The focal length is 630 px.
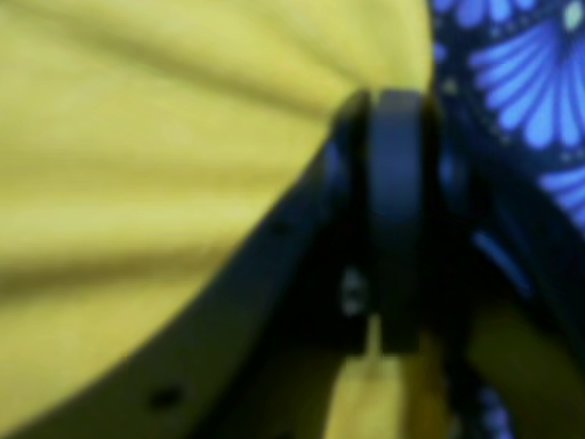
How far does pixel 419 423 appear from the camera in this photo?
0.356 feet

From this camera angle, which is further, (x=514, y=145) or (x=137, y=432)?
(x=514, y=145)

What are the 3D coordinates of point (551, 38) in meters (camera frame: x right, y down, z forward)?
(0.050, -0.035, 0.114)

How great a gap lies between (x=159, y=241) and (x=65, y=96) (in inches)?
1.39

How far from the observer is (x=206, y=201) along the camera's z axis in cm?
12.4

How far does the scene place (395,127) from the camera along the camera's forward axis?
9.3 centimetres

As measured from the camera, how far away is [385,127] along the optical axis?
0.093 metres

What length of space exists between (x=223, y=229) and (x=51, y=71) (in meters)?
0.048

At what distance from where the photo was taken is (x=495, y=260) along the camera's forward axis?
79 millimetres

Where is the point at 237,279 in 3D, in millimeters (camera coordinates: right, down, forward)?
(-6, 7, 78)

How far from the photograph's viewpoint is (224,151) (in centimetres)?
12.4

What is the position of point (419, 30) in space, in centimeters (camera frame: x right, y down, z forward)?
(2.5, -3.7, 11.9)

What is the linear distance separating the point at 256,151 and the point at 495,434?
6.7 centimetres

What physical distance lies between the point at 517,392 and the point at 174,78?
8.7 cm

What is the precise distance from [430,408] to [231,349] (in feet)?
0.179

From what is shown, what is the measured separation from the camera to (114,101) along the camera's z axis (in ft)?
0.431

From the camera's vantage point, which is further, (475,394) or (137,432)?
(475,394)

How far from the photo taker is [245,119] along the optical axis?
12.4 cm

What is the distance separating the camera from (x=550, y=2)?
4.49 inches

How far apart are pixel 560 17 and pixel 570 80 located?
0.042 ft
